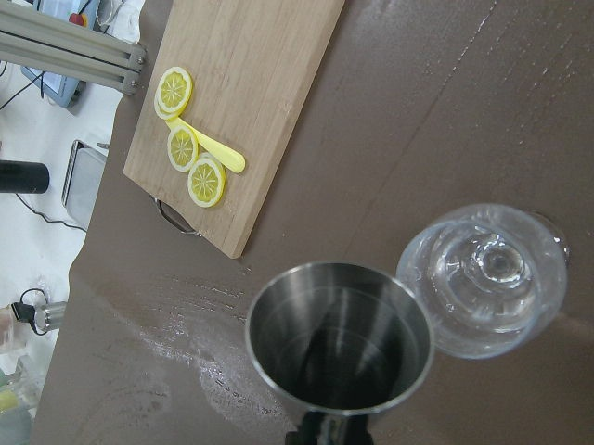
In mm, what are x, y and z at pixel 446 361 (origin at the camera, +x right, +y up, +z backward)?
(135, -123, -390)

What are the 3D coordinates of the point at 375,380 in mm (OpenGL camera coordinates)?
(31, -62, -172)

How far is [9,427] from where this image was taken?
0.892 m

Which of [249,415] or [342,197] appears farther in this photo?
[249,415]

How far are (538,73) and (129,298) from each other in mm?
589

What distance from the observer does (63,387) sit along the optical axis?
0.769m

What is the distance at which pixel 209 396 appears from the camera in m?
0.563

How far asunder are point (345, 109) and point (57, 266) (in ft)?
2.684

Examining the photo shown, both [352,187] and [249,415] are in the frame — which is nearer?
[352,187]

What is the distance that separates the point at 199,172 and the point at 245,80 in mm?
122

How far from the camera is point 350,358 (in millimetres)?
178

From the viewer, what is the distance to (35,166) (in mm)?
959

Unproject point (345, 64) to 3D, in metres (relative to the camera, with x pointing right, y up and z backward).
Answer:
(0.049, 0.162, -0.435)

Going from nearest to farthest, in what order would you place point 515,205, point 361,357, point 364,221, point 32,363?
point 361,357 → point 515,205 → point 364,221 → point 32,363

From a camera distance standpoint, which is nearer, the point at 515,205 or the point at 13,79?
the point at 515,205

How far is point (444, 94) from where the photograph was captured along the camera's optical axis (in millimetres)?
383

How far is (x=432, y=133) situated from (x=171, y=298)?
15.98 inches

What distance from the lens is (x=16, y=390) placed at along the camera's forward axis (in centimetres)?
95.3

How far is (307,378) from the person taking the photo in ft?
0.589

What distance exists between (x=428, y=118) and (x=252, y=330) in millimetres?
307

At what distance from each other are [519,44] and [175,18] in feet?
1.329

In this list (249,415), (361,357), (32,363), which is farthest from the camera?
(32,363)

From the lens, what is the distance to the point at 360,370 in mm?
176
